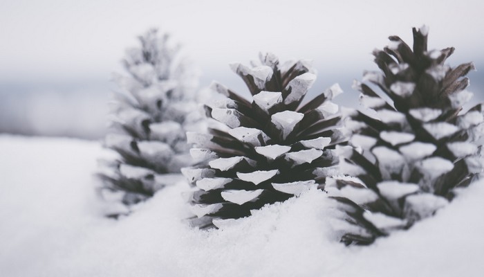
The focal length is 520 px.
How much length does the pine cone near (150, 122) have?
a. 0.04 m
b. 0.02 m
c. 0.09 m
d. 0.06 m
c
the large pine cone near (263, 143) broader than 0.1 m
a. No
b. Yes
a
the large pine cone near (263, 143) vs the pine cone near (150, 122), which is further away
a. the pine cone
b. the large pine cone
a
